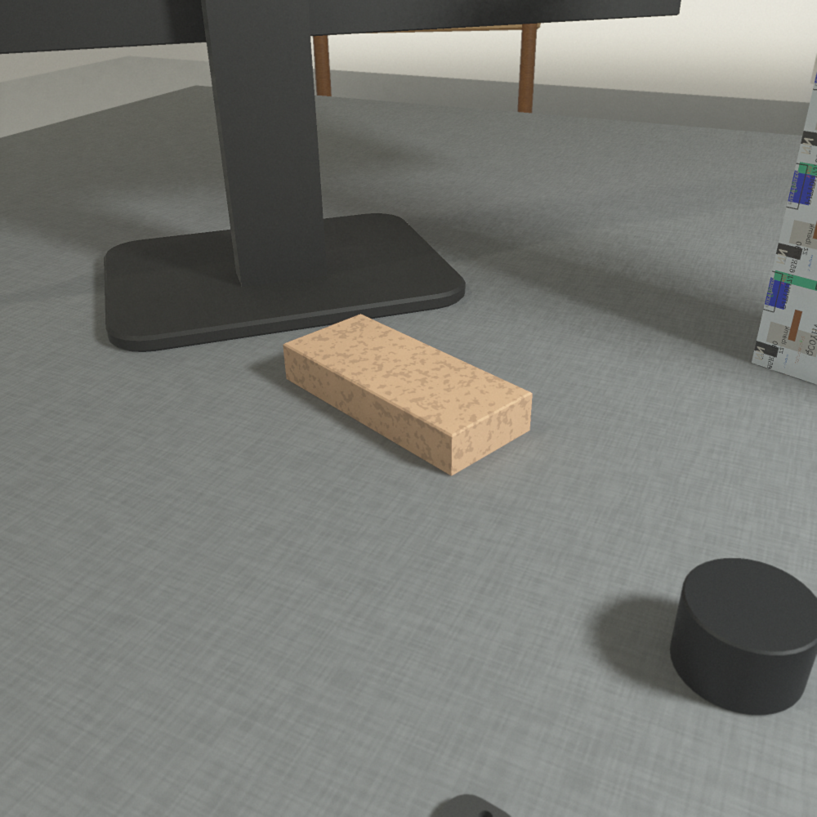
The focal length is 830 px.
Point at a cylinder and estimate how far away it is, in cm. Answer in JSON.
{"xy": [745, 636], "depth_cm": 24.4}
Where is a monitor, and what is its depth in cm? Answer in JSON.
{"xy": [271, 165], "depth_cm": 49.0}
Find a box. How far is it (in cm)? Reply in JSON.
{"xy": [409, 391], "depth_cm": 38.2}
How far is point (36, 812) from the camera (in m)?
0.229
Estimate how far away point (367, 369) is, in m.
0.401
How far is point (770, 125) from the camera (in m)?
3.709
